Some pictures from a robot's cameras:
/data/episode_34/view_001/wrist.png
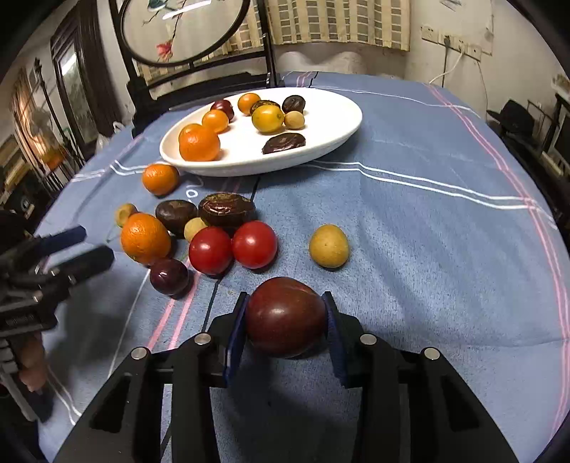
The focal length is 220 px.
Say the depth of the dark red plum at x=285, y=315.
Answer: around 9cm
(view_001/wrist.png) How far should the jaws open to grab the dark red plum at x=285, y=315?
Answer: around 4cm
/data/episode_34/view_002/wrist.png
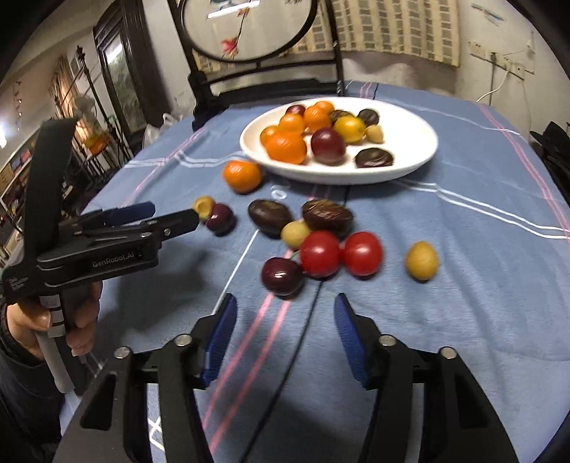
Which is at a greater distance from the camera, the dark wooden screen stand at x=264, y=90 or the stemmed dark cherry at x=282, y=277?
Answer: the dark wooden screen stand
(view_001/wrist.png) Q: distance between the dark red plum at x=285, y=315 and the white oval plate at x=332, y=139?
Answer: around 15cm
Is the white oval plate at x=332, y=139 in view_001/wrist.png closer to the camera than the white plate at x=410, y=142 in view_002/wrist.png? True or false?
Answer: true
